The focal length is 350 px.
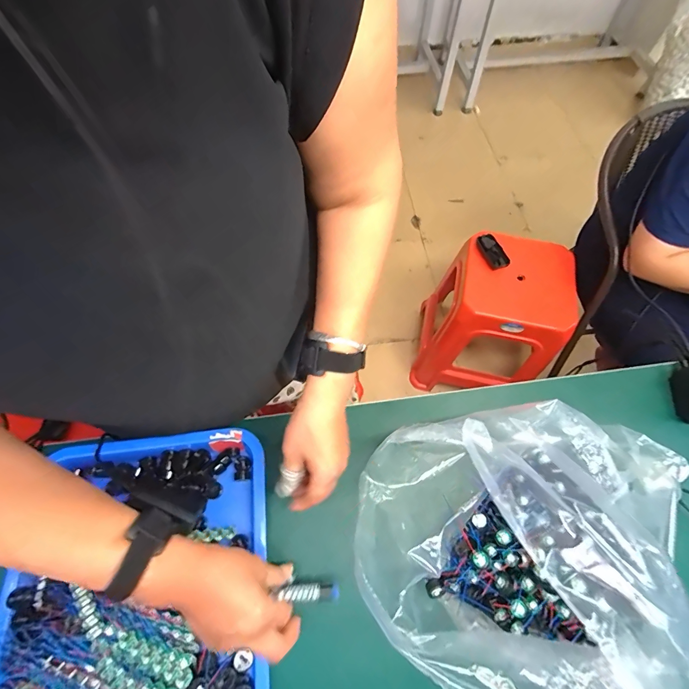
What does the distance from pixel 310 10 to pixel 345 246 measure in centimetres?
17.1

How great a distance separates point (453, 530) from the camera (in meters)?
0.408

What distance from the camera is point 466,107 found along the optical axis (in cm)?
214.1

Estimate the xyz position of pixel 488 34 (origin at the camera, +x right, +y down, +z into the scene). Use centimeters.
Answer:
(87.7, -188.4, 215.0)

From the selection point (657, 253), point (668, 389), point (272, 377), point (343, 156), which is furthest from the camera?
point (657, 253)

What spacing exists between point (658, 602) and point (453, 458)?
24.0cm

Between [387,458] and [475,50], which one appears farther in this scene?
[475,50]

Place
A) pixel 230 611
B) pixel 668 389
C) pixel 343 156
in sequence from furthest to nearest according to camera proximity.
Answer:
1. pixel 668 389
2. pixel 230 611
3. pixel 343 156

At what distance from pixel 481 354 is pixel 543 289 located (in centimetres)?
61.3

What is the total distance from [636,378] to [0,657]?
880 mm

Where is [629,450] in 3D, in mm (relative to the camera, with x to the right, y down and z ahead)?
(371, 138, 462)

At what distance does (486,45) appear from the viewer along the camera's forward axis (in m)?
2.161

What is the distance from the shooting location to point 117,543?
291 mm

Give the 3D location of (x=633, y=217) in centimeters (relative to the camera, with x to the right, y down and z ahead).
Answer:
(66.0, -29.1, 80.9)

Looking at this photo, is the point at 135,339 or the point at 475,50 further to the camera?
the point at 475,50

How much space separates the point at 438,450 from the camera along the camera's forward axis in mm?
458

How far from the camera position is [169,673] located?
35.3 cm

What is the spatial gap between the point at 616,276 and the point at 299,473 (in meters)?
0.925

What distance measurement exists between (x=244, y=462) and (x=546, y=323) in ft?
2.599

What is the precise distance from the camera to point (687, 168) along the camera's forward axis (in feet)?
2.240

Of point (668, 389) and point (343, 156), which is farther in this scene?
point (668, 389)

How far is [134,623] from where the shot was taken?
37.4 centimetres

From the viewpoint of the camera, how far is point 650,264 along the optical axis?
76.9 centimetres
